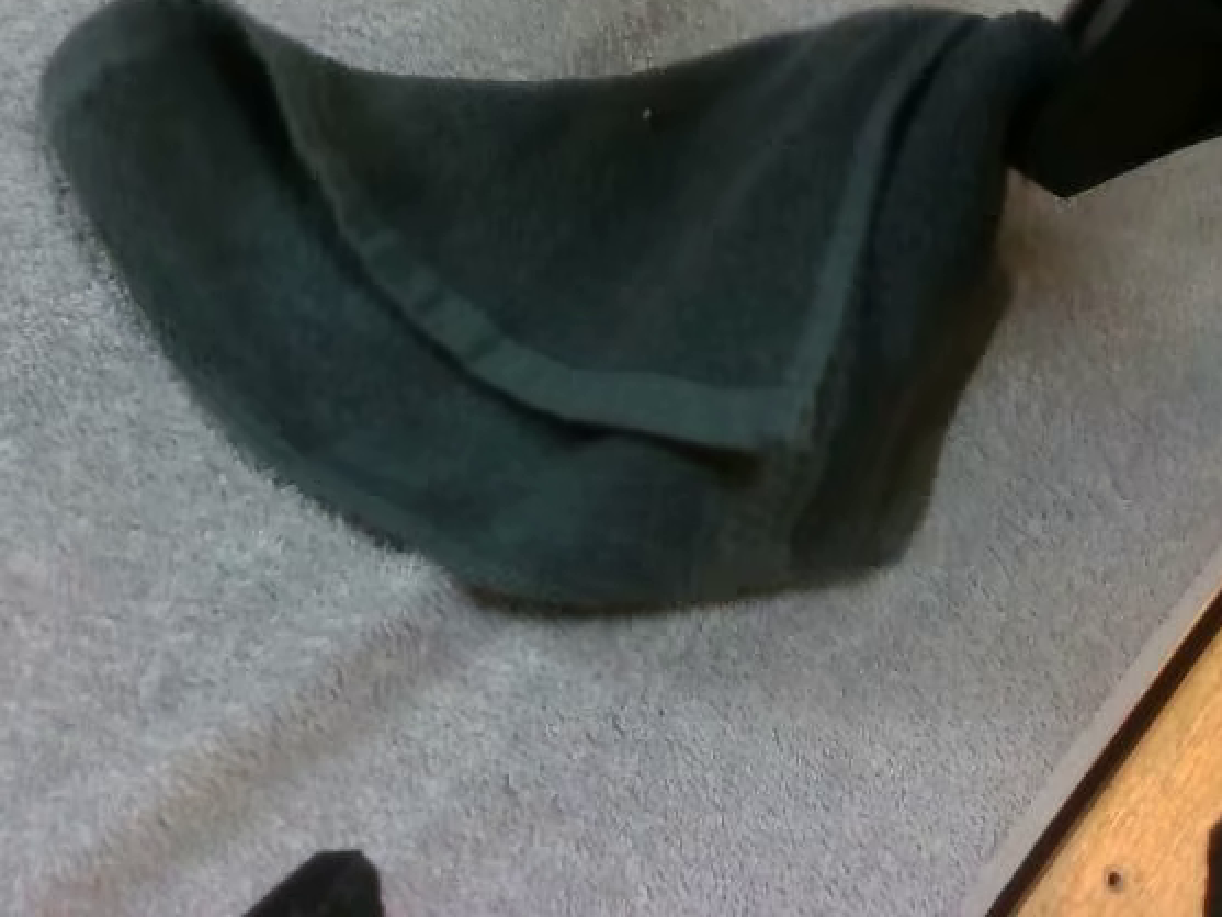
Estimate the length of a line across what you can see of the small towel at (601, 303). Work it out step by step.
Actual size ≈ 23.2 cm
Edges: (131, 290), (997, 315)
Apparent size = √((997 - 131)² + (315 - 290)²) = 866 px
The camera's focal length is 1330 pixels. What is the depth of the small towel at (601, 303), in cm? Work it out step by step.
Distance from the camera = focal length · actual size / apparent size = 1330 · 23.2 / 866 = 35.6 cm
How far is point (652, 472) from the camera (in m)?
0.329
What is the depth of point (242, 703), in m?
0.287
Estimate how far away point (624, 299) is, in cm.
34.8
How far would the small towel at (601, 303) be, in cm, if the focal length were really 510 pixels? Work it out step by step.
Distance from the camera = focal length · actual size / apparent size = 510 · 23.2 / 866 = 13.7 cm
